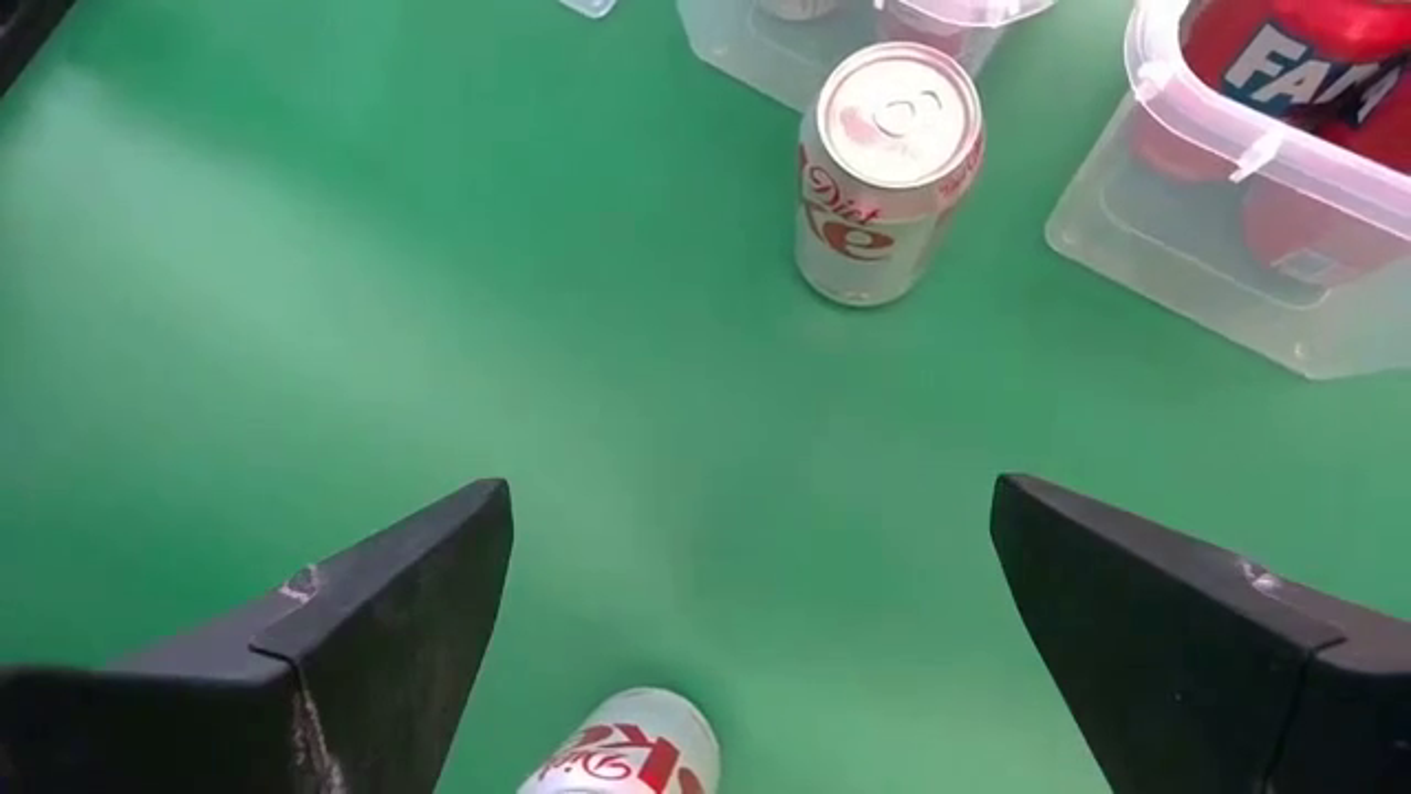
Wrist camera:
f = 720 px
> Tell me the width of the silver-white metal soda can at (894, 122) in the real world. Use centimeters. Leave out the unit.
5.8
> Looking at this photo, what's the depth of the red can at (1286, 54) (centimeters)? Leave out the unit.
25.5
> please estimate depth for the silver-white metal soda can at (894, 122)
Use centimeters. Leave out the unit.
24.0
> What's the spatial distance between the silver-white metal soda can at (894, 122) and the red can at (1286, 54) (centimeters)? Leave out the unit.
15.0
